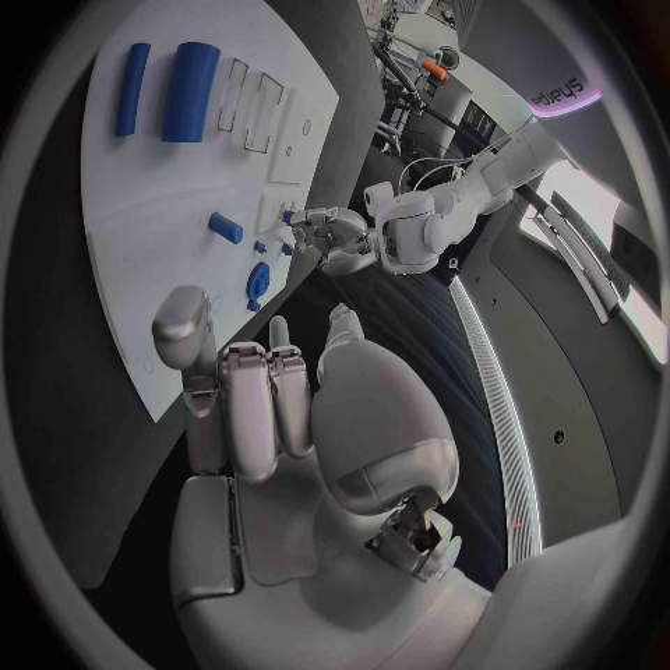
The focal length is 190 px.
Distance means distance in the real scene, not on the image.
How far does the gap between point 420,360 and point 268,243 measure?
126.1cm

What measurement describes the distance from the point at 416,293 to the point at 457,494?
1676mm

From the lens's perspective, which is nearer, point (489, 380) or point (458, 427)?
point (458, 427)

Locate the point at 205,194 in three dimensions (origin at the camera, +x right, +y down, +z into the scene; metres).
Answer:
(-0.113, -0.103, 0.132)

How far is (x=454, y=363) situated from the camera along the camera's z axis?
1.519 m

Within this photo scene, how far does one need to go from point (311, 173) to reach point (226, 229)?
249 mm

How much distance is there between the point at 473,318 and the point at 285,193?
2861 millimetres

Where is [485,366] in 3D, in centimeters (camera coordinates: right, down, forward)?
(173.7, 28.3, 167.1)

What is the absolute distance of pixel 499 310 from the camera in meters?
1.823

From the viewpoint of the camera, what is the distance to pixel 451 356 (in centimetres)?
157.1

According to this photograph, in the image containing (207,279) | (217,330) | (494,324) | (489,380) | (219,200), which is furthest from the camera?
(494,324)

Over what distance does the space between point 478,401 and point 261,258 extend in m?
1.927

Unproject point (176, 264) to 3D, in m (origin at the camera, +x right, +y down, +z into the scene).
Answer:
(-0.137, -0.051, 0.131)

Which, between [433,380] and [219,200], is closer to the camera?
[219,200]

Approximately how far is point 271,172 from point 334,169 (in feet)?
0.960

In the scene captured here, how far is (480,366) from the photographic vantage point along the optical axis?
1.726 meters

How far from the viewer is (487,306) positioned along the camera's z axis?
2.054 metres

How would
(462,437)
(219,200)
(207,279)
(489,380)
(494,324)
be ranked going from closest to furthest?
1. (219,200)
2. (207,279)
3. (462,437)
4. (489,380)
5. (494,324)

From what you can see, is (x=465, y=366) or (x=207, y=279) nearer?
(x=207, y=279)

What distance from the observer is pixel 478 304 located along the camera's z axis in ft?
7.424

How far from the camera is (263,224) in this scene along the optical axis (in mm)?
248

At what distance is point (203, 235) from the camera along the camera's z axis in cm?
14.9

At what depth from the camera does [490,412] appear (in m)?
1.292
